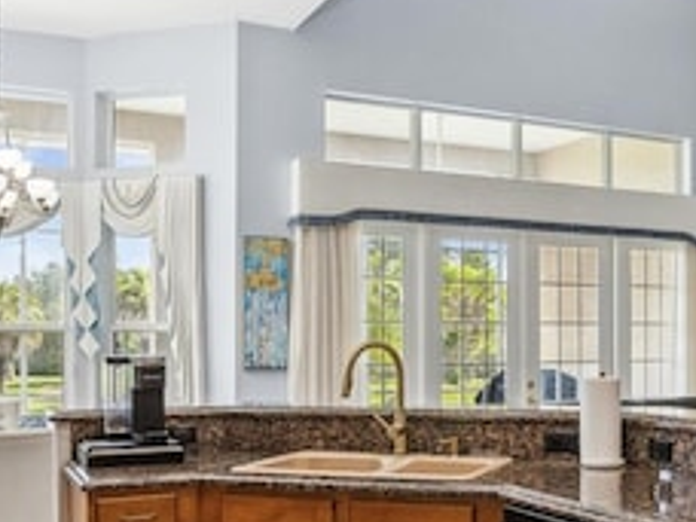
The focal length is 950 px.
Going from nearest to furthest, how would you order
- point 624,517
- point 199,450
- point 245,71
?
point 624,517 < point 199,450 < point 245,71

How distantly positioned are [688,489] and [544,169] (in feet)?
17.8

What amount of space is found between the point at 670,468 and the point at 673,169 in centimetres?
583

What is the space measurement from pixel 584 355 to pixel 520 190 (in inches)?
56.2

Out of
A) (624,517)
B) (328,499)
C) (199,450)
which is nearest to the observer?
(624,517)

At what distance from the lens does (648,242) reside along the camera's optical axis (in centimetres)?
776

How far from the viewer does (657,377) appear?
781 cm

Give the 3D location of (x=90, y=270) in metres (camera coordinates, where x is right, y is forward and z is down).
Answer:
(-1.83, 7.19, 0.09)

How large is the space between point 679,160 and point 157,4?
4.51 meters

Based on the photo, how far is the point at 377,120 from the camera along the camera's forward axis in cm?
727

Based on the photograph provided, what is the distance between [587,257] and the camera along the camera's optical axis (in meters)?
7.59

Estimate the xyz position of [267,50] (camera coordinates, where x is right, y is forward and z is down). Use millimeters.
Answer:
(-526, 6916, -1437)

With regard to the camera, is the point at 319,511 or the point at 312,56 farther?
the point at 312,56

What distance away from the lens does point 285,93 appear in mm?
6922

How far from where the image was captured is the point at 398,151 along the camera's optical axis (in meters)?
7.28

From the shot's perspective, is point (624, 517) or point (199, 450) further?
point (199, 450)

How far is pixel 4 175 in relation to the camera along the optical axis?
5.94 m

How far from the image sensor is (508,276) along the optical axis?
7333 millimetres

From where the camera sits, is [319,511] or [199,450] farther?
[199,450]

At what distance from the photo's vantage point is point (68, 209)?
23.9 ft

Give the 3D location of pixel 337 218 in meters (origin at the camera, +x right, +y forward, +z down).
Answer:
(-0.05, 6.73, -0.28)

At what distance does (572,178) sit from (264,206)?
8.71ft

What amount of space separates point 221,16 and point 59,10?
1.07 metres
